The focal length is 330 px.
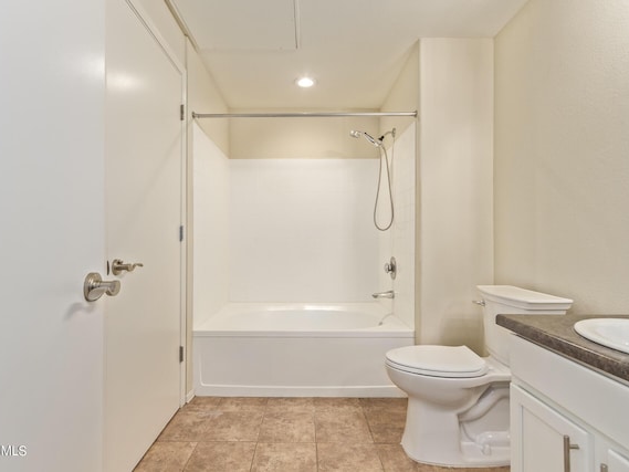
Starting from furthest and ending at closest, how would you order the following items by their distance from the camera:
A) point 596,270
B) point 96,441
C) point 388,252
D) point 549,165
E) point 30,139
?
point 388,252
point 549,165
point 596,270
point 96,441
point 30,139

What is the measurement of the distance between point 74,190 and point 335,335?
1.81m

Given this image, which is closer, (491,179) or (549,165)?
(549,165)

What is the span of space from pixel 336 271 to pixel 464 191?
1.49 meters

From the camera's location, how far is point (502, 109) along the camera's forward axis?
205cm

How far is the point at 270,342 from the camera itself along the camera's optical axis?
2.22 metres

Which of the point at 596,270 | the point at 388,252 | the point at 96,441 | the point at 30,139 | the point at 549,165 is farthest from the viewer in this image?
the point at 388,252

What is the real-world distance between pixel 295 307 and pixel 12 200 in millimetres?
2619

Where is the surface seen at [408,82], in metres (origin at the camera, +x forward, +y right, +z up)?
(2.42, 0.68, 1.12)

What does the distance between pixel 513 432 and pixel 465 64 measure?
2.07 m

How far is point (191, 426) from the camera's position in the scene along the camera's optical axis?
1843mm

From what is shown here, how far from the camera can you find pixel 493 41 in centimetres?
215

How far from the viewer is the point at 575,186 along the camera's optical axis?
1494 mm

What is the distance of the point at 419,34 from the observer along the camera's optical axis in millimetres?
2113

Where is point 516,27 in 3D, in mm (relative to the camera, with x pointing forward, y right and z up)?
(1901, 1145, 1185)

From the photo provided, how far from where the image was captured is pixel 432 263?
2.14 metres

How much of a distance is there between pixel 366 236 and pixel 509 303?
1.75 metres

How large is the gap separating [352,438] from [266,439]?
46 cm

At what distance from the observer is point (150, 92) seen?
156 cm

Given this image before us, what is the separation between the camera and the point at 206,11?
71.8 inches

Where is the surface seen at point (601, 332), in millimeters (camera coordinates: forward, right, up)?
(942, 799, -268)

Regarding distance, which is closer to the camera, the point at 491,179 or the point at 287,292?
the point at 491,179

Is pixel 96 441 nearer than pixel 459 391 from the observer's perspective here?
Yes
